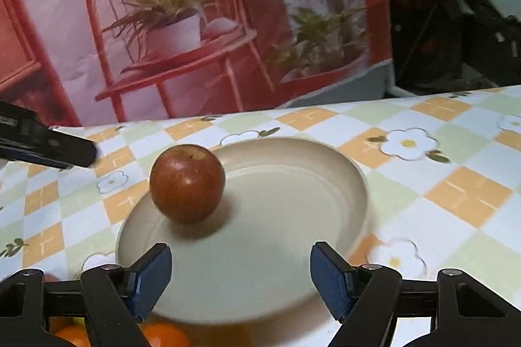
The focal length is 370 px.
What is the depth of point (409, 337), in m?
0.17
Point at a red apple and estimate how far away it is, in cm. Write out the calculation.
Pixel: (187, 183)
Opposite edges: (159, 211), (214, 155)
Size in pixels = √((214 - 159)² + (211 - 155)²) = 78 px
Physical size ≈ 6.0 cm
Distance from the camera = focal length · physical size / size in pixels = 370 · 6.0 / 78 = 28.5 cm
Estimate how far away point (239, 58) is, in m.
0.99
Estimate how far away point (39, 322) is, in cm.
6.2
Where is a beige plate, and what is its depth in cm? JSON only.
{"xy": [282, 213], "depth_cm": 28.4}
